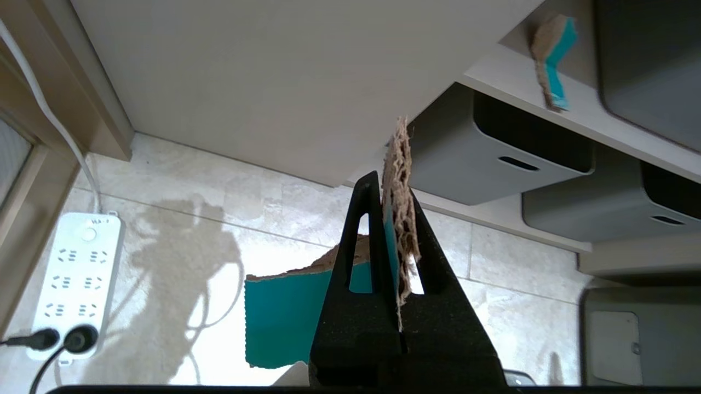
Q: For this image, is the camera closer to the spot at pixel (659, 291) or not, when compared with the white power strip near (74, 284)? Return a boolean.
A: false
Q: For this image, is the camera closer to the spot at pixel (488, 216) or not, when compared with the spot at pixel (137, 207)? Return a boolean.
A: false
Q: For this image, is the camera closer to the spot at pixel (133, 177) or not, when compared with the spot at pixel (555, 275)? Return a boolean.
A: true
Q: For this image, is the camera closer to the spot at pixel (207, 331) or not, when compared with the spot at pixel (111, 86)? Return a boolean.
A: false
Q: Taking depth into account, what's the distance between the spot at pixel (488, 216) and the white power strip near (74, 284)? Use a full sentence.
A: The real-world distance between the spot at pixel (488, 216) and the white power strip near (74, 284) is approximately 85.7 cm.
